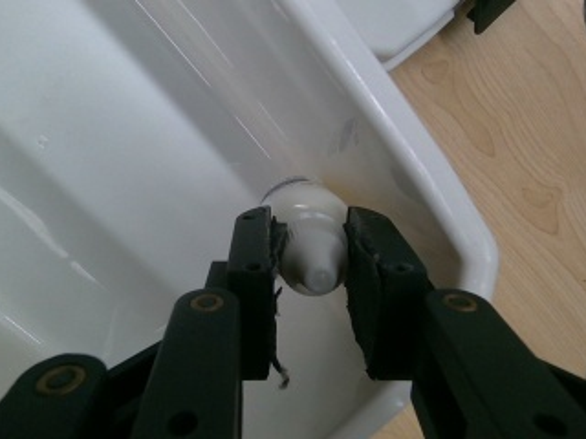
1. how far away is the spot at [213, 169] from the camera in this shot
196 millimeters
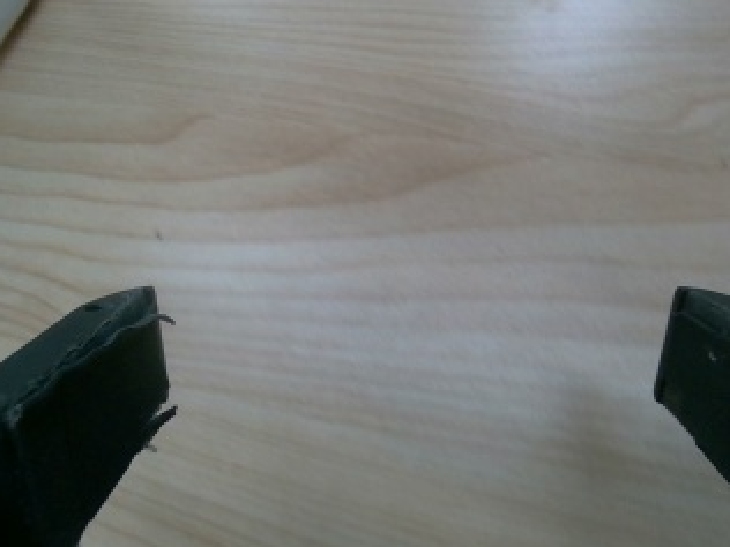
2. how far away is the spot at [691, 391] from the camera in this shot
81 millimeters
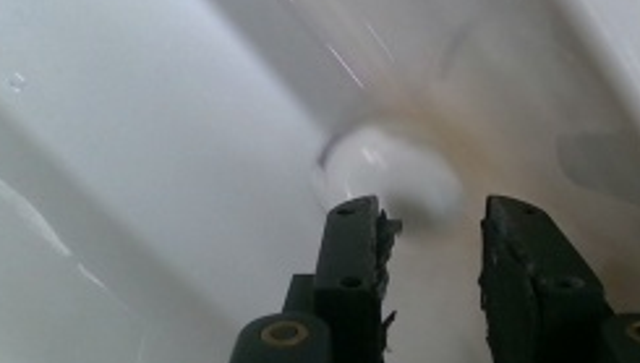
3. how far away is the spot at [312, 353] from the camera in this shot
68 millimeters
